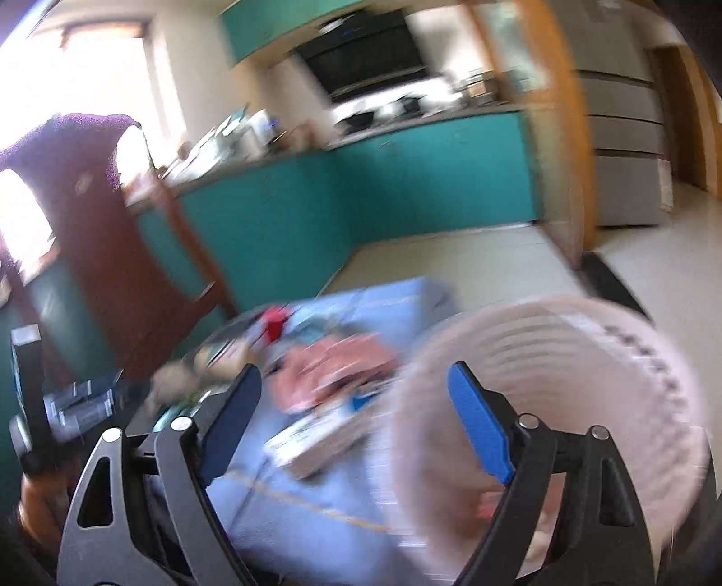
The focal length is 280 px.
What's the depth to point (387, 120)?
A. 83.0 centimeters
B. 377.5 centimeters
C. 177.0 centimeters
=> C. 177.0 centimeters
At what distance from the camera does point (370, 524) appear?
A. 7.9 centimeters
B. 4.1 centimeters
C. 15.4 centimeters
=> C. 15.4 centimeters
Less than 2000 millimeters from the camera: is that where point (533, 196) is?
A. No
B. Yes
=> B. Yes
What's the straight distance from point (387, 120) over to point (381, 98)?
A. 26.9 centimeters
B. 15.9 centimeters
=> A. 26.9 centimeters
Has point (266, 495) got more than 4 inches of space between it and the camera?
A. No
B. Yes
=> B. Yes
